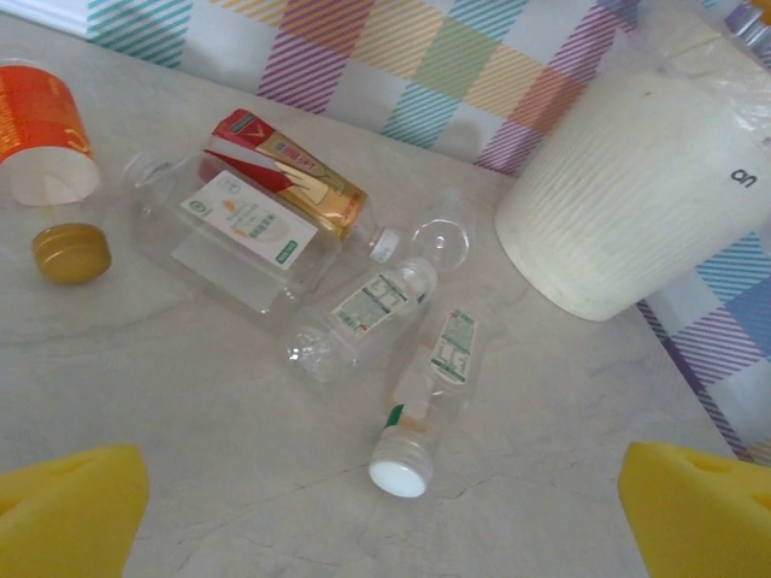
If you cut the photo vertically between the bottle located at (435, 390) and the gold cap located at (70, 252), would the gold cap located at (70, 252) be on the left-hand piece?
yes

If sunlight bounced off a mirror at the gold cap located at (70, 252) and landed on the bottle located at (435, 390), which way in the frame would the reflected light travel, right or left?
right

